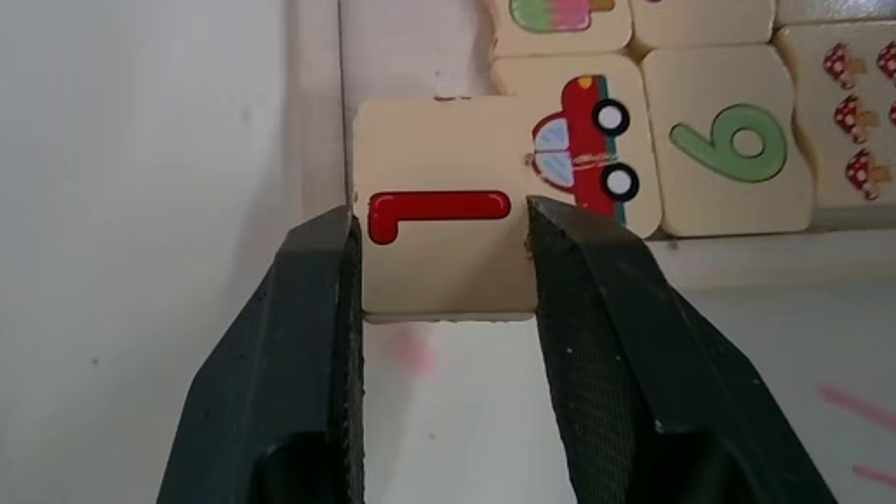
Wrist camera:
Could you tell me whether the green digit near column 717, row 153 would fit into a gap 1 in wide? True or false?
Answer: True
